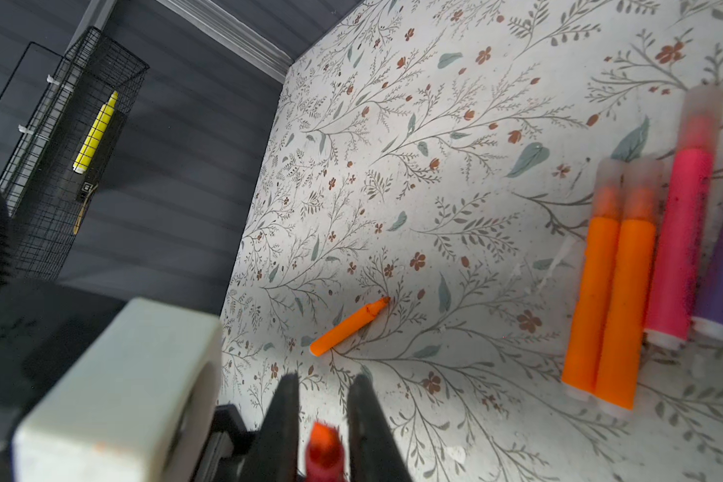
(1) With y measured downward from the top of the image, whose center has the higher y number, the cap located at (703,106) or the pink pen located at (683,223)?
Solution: the pink pen
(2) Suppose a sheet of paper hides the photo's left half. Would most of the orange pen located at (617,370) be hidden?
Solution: no
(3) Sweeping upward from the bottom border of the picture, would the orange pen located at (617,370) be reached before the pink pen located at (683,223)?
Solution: yes
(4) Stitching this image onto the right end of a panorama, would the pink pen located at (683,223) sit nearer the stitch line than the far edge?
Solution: no
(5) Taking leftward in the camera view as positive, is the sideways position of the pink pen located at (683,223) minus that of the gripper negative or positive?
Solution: negative
